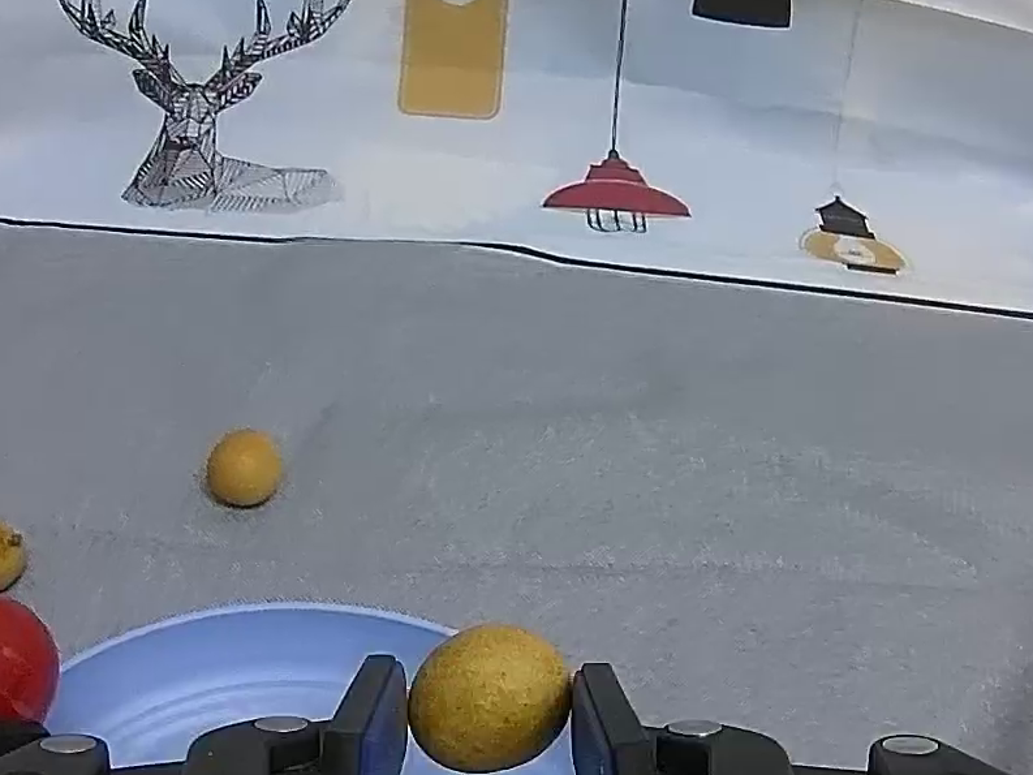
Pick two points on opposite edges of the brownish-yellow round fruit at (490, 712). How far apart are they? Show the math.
Actual size ≈ 2.4 cm
Edges: (490, 623), (490, 774)
Apparent size = 774 - 623 = 151 px
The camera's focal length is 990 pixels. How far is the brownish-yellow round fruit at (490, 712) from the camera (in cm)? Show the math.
Distance from the camera = focal length * actual size / apparent size = 990 * 2.4 / 151 = 15.7 cm
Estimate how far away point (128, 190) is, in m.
0.518
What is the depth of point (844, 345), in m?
0.452
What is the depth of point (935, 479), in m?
0.383
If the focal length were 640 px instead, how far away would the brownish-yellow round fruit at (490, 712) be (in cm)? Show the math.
Distance from the camera = focal length * actual size / apparent size = 640 * 2.4 / 151 = 10.2 cm
